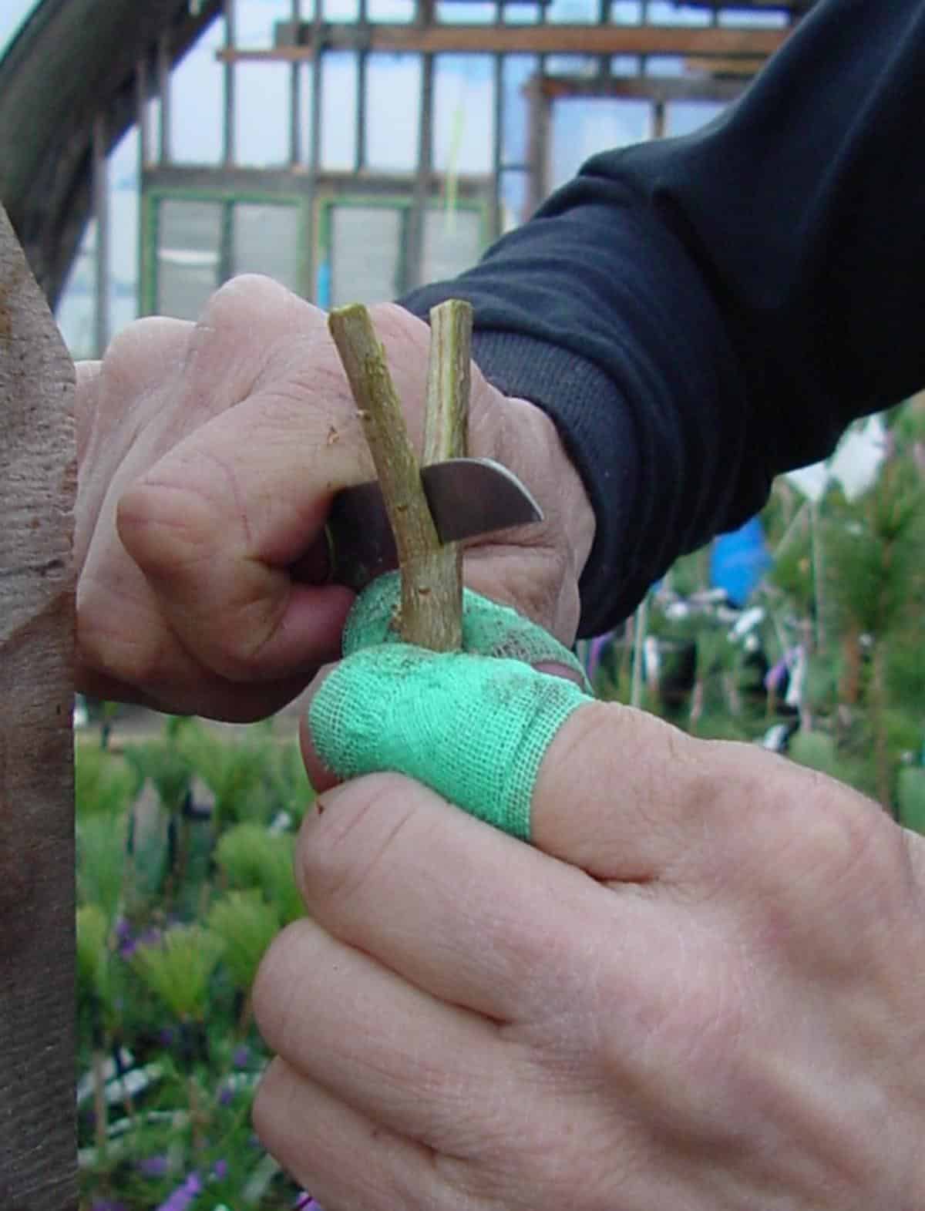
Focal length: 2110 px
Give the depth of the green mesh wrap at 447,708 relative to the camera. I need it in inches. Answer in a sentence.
That's 14 inches.
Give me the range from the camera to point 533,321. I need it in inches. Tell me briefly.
Depth: 21 inches.
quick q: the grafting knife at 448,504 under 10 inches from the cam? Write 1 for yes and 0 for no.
0
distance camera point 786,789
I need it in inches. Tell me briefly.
Roughly 13 inches from the viewpoint.
